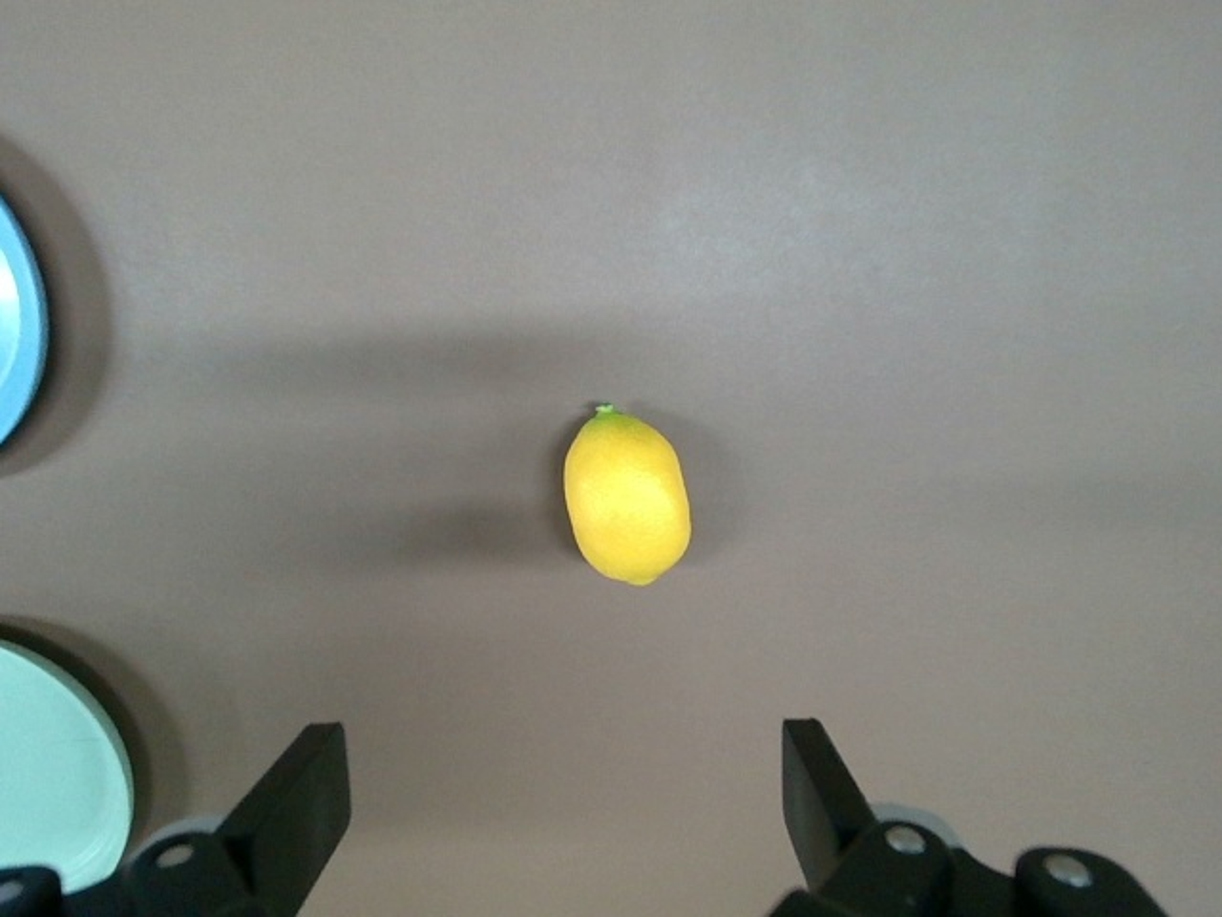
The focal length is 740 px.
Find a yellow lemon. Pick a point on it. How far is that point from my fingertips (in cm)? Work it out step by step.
Where the fingertips would meet: pixel (566, 730), depth: about 16.4 cm
Yellow lemon: pixel (625, 499), depth: about 34.4 cm
Forward = object depth - fingertip depth = 34.4 - 16.4 = 18.0 cm
Right of the fingertips: about 1.5 cm
Down from the fingertips: about -4.2 cm
Total distance = sqrt(forward^2 + right^2 + down^2) = sqrt(18.0^2 + 1.5^2 + (-4.2)^2) = 18.5 cm
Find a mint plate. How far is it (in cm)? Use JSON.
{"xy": [56, 784], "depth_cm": 43.8}
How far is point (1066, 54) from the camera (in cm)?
35.2
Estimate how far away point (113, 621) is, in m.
0.422
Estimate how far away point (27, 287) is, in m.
0.363
